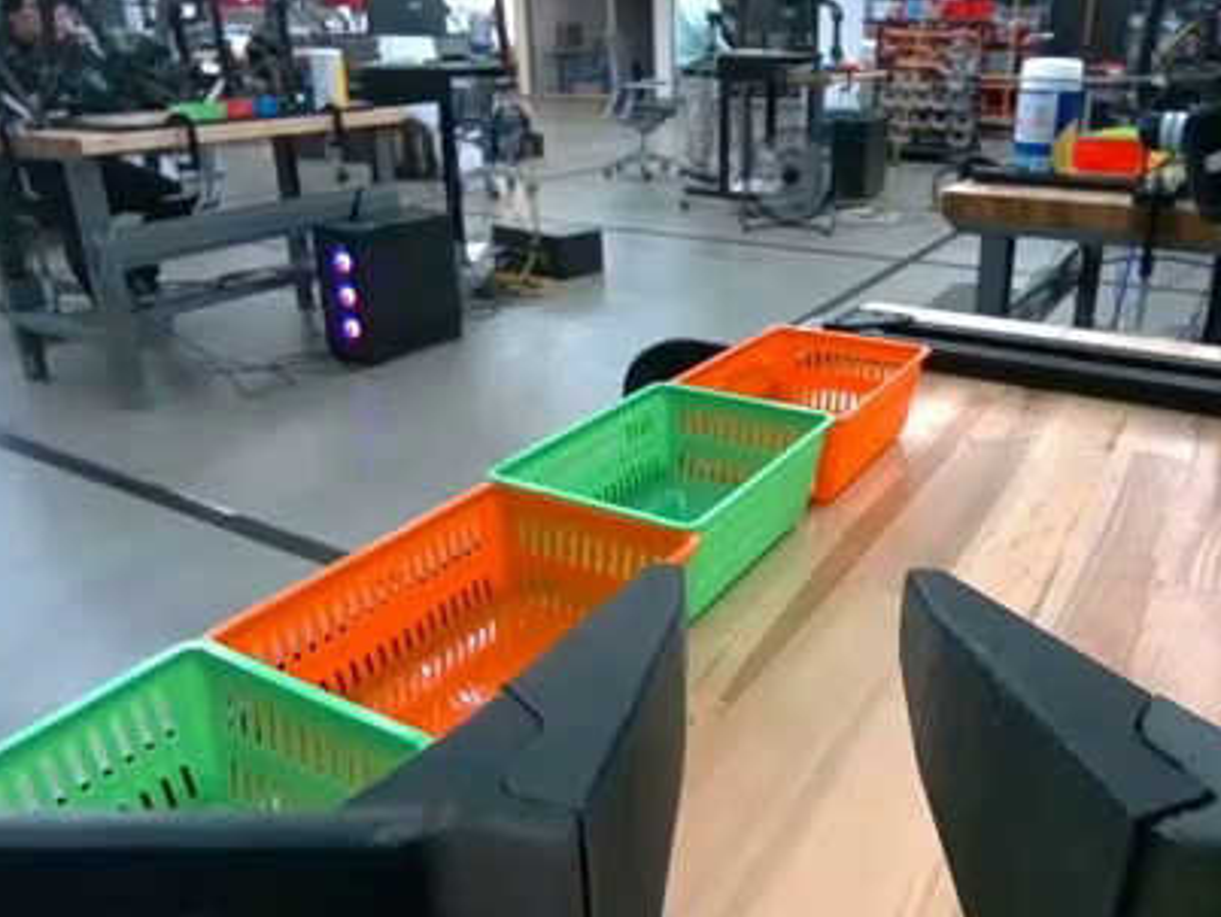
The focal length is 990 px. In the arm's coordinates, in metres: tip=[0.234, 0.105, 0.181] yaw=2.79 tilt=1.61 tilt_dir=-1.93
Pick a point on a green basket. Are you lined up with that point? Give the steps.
Green basket: at (205, 733)
Where the gripper would land if it went straight down: below the image
Error right in the image ≈ -0.179 m
Error up in the image ≈ 0.180 m
Image right, in the arm's axes = (cos(yaw), sin(yaw)) = (cos(2.79), sin(2.79)) = (-0.939, 0.344)
Image up, in the arm's axes = (-sin(yaw), cos(yaw)) = (-0.344, -0.939)
Move = error right × image right + error up × image up = -0.179 × (-0.939, 0.344) + 0.180 × (-0.344, -0.939) = (0.106, -0.231) m
New position = tip + move = (0.234, 0.105) + (0.106, -0.231) = (0.340, -0.126) m
Distance to move = √(0.106² + (-0.231)²) = 0.254 m
Lined up (within 0.02 m)? 0.254 ≥ 0.02, so no
